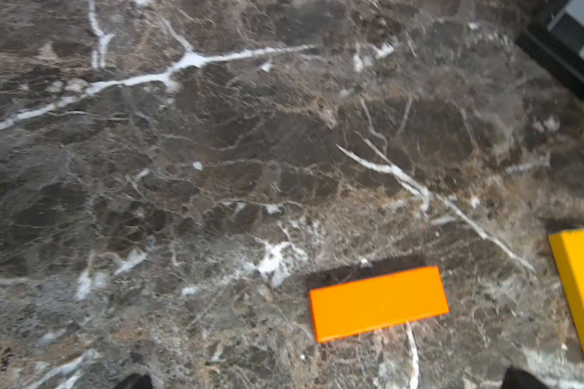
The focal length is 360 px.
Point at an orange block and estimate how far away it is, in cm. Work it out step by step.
Pixel: (375, 303)
Endpoints: (313, 317), (443, 287)
Span in the image = √((443 − 313)² + (317 − 287)²) = 133 px
Real span ≈ 8.8 cm
Distance from the camera = focal length × real span ÷ span in the image = 360 × 8.8 ÷ 133 = 23.8 cm
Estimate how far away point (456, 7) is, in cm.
34.4
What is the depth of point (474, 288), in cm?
25.7
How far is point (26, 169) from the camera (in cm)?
24.0
